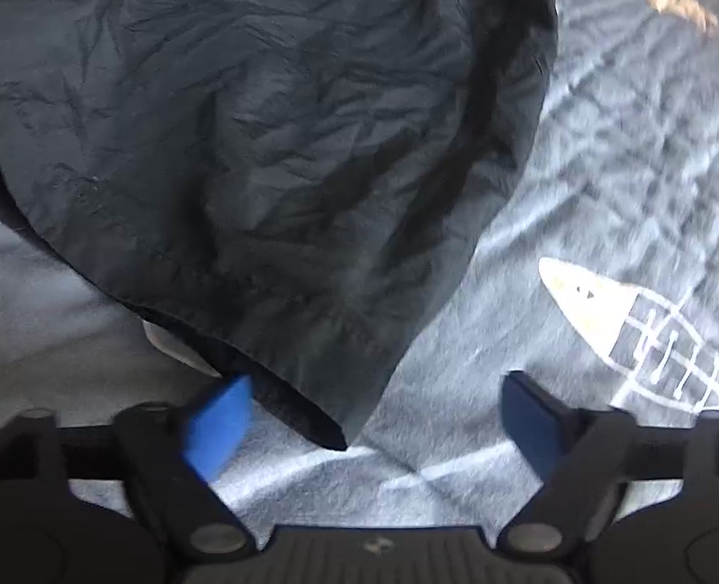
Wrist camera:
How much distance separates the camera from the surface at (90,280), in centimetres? about 16.3 centimetres
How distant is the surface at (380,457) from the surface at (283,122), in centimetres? about 13.9 centimetres
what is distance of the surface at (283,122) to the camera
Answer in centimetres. about 21.6 centimetres
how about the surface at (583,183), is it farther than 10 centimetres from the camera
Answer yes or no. yes
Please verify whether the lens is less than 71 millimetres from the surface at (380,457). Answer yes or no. no
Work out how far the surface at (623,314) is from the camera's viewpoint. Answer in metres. about 0.215 metres
